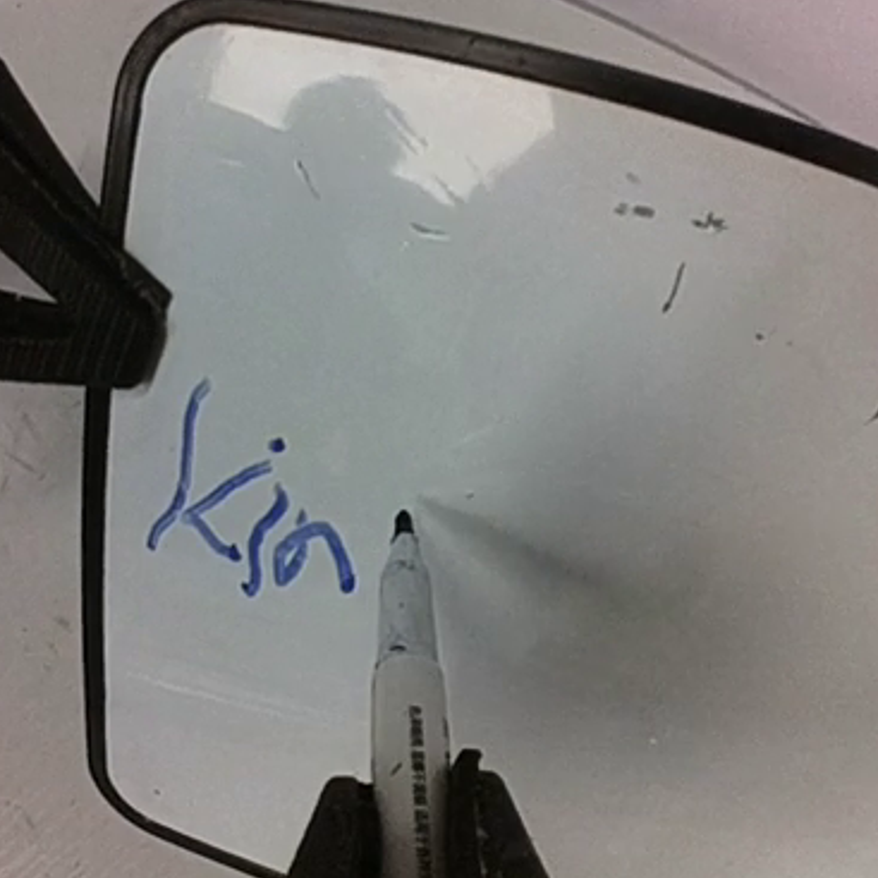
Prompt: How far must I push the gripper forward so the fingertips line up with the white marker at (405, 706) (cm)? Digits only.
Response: 1.0

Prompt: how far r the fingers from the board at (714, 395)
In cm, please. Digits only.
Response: 7.7

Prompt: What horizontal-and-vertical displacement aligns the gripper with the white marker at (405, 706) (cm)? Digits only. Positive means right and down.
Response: [-0.3, -1.0]

